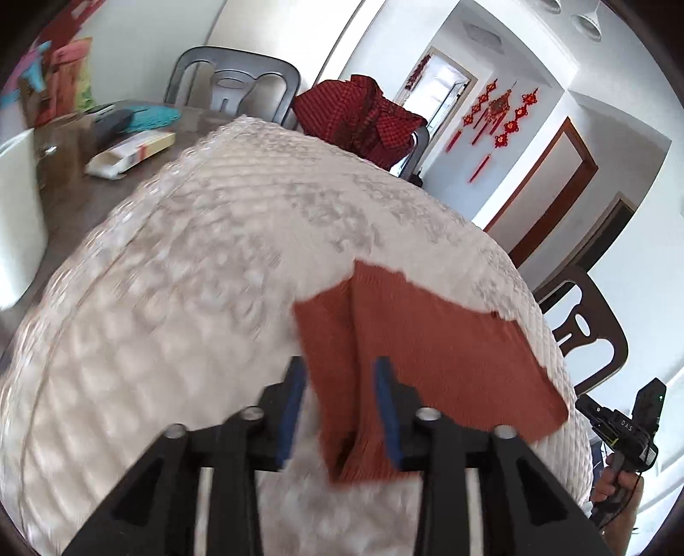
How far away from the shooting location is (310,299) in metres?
0.214

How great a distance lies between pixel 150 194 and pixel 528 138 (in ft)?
8.913

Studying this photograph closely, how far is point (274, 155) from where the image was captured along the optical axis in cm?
39.6

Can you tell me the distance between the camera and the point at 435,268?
14.46 inches

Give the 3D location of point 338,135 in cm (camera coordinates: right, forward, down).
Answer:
(0.3, 73.6, -50.8)

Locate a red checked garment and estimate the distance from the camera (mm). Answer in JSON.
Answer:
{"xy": [358, 114], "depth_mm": 700}

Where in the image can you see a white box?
(127, 152)

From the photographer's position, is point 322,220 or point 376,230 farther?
point 376,230

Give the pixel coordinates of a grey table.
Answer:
[77, 204]

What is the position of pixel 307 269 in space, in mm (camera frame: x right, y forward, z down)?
(-28, 243, -23)

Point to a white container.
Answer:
(16, 214)

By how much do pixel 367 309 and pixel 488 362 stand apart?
6.35 inches

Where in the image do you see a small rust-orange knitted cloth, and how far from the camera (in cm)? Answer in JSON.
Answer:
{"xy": [427, 354], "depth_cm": 22.1}

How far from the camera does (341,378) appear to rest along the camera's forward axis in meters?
0.174

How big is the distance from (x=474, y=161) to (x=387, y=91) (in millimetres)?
1395

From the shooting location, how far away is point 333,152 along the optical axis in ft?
1.777

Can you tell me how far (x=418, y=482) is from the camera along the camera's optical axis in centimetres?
14.7

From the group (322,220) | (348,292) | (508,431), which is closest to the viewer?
(508,431)

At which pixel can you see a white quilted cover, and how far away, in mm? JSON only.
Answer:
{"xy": [192, 266], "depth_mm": 187}

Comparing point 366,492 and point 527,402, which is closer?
point 366,492

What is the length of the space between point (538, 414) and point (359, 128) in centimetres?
85.8

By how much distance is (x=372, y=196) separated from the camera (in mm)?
446

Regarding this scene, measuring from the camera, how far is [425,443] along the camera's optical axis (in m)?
0.066
